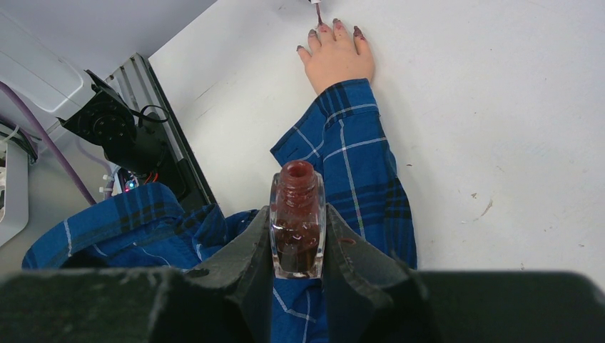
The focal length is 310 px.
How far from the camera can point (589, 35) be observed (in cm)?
31.6

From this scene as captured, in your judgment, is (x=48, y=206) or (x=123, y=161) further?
(x=48, y=206)

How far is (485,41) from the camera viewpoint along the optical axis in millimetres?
357

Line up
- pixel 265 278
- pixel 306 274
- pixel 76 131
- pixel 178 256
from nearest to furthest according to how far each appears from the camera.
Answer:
pixel 265 278 < pixel 306 274 < pixel 178 256 < pixel 76 131

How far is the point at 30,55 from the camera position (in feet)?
1.02

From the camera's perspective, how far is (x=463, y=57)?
35.9 cm

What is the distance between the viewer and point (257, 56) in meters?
0.50

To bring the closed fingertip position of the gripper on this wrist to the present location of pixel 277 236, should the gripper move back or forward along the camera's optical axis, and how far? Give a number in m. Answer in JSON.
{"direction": "back", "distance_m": 0.040}

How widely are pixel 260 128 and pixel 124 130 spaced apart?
0.580 ft

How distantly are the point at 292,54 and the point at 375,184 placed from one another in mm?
273

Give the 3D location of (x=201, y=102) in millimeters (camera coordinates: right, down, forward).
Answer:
(-166, -116, 501)

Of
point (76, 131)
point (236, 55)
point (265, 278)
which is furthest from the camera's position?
point (236, 55)

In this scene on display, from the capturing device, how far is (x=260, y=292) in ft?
0.27

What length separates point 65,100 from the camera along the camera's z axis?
0.34m

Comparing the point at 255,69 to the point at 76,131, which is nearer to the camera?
the point at 76,131

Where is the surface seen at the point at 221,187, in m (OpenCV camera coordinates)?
(-0.109, 0.018, 0.413)

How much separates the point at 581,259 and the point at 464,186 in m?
0.10

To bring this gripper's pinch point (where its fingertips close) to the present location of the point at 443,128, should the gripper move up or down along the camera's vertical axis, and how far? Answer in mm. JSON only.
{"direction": "up", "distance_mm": 68}

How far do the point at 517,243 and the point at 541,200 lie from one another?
0.04 meters

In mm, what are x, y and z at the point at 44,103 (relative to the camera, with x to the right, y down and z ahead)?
(-288, -78, 339)

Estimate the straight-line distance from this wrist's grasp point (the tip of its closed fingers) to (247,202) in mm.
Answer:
250

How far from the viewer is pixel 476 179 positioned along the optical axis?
0.983 feet

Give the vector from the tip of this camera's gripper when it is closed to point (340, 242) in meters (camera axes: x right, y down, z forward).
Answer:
(0.013, 0.004, -0.053)

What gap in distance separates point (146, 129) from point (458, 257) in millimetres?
490

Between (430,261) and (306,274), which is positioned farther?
(430,261)

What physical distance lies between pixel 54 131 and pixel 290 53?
0.49 metres

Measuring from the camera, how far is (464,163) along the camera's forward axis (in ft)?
1.02
